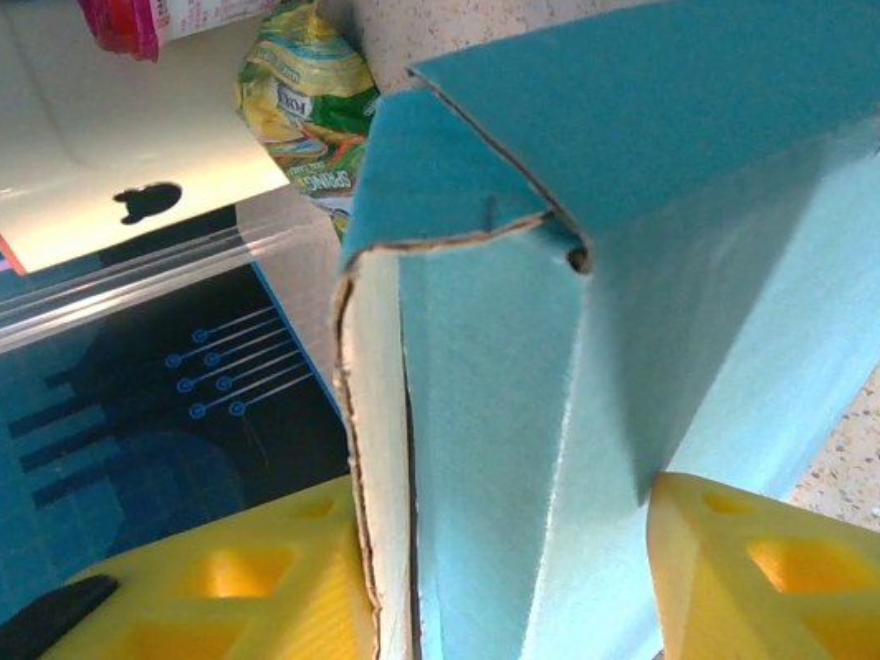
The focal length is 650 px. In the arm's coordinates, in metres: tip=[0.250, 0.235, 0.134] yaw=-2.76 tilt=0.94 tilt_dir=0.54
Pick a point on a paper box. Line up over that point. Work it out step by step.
Paper box: at (647, 230)
Going straight down, the gripper lands at: (518, 510)
Error right in the image ~ 0.015 m
Error up in the image ~ 0.052 m
Image right, in the arm's axes = (cos(yaw), sin(yaw)) = (cos(-2.76), sin(-2.76)) = (-0.928, -0.372)
Image up, in the arm's axes = (-sin(yaw), cos(yaw)) = (0.372, -0.928)
Move = error right * image right + error up * image up = 0.015 * (-0.928, -0.372) + 0.052 * (0.372, -0.928) = (0.005, -0.054) m
Target = tip + move = (0.250, 0.235) + (0.005, -0.054) = (0.255, 0.181) m
Length of the move = sqrt(0.005**2 + (-0.054)**2) = 0.054 m
Lined up before the move (within 0.02 m)? 0.054 >= 0.02, so no
